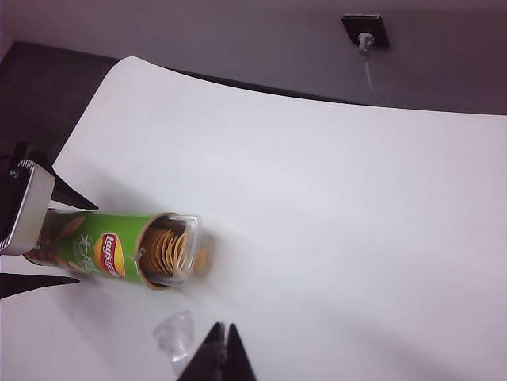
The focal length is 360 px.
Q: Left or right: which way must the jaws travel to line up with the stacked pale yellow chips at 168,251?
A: left
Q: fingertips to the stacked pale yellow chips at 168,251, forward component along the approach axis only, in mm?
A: 176
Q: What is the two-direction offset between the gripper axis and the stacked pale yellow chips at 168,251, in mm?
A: 73 to the left, 128 down
